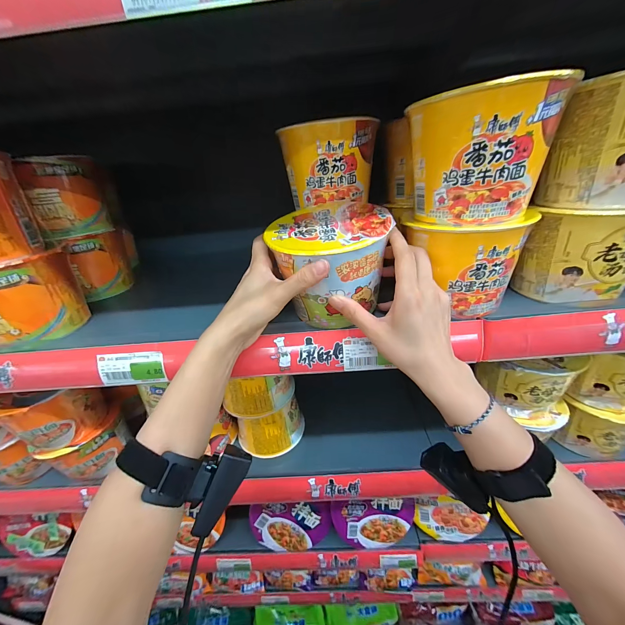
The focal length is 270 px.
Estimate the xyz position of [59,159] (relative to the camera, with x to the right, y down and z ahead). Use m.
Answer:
(-0.346, -0.209, 0.366)

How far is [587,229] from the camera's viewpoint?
26.2 centimetres

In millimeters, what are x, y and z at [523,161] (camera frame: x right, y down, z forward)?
(176, -126, 224)

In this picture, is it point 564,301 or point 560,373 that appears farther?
point 560,373

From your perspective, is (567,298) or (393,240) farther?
(567,298)

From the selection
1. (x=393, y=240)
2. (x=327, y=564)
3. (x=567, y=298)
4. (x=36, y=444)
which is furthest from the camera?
(x=327, y=564)

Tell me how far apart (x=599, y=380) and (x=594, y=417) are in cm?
6.1

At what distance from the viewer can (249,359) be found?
30.7 cm

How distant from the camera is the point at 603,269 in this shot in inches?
10.71

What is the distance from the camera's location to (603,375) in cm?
37.7

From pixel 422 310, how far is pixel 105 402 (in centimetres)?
54.7

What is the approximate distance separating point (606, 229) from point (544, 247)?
0.047 metres

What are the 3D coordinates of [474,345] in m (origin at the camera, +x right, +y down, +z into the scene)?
(0.182, 0.037, 0.301)

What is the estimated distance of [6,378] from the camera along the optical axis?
0.322 metres

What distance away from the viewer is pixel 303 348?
308mm

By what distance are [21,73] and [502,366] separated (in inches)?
30.97

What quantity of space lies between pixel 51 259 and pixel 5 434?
1.132 ft

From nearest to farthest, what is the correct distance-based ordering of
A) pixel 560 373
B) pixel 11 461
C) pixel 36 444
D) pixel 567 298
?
pixel 567 298
pixel 560 373
pixel 36 444
pixel 11 461

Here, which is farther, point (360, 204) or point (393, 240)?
point (360, 204)

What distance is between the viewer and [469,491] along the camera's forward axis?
262 mm

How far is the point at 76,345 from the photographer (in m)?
0.368

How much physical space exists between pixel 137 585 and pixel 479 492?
29.6cm

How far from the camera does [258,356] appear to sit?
307 mm
